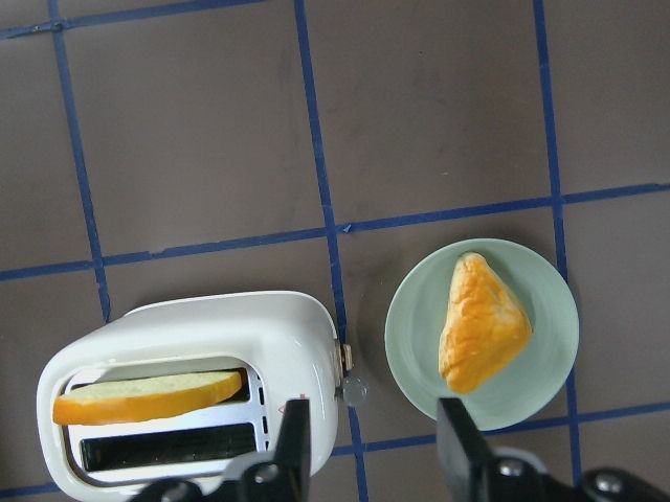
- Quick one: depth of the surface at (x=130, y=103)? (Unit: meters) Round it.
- Around 0.49 meters.
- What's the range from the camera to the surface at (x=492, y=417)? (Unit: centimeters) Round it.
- Around 51 centimeters.
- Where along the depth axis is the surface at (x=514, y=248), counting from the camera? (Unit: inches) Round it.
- Around 19 inches.
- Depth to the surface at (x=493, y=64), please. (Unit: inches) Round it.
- Around 19 inches.
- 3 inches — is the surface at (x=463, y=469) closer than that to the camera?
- No.
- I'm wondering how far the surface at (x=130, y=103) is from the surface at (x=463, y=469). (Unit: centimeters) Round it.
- Around 49 centimeters.
